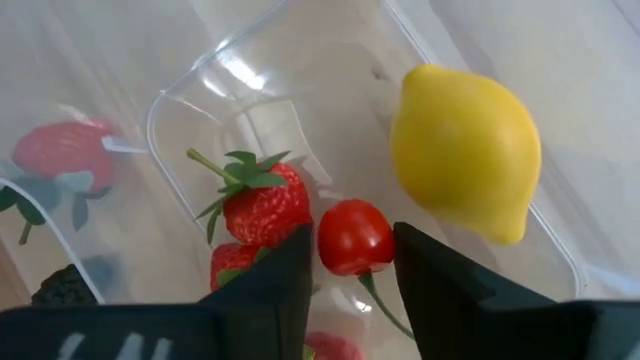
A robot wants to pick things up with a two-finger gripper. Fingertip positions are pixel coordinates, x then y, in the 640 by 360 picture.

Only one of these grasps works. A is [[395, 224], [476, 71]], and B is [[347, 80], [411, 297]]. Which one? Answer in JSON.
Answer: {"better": "A", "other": "slips"}

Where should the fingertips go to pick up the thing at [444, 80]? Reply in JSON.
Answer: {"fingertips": [[422, 47], [478, 271]]}

